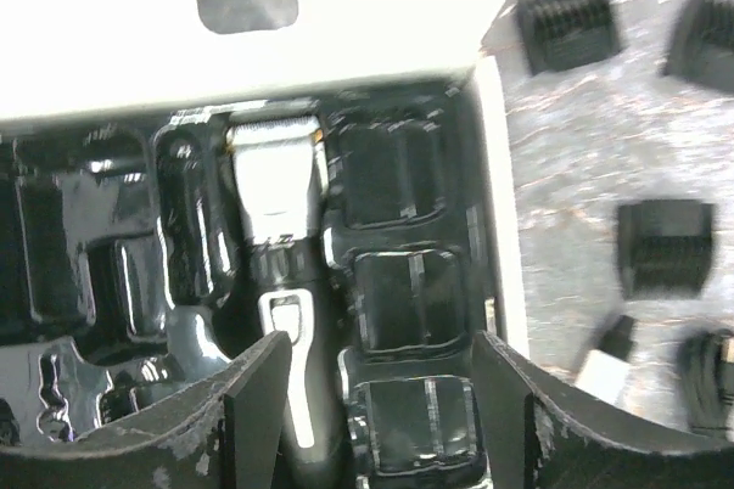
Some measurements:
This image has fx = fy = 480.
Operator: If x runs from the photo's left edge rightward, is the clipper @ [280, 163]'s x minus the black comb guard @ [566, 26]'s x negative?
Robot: yes
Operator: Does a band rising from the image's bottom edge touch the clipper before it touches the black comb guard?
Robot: yes
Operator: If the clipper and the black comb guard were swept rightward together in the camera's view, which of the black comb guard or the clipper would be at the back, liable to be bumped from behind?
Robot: the clipper
